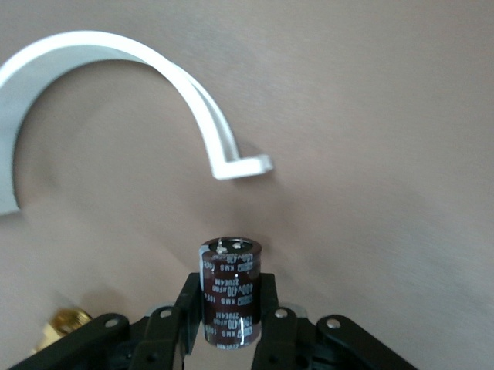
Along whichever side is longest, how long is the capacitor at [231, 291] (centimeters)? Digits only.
5.2
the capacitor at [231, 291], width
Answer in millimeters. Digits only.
27
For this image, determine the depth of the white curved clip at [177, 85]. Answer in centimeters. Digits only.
15.1
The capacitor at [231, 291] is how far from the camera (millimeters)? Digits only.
134
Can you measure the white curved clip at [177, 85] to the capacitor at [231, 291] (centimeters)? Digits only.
10.4
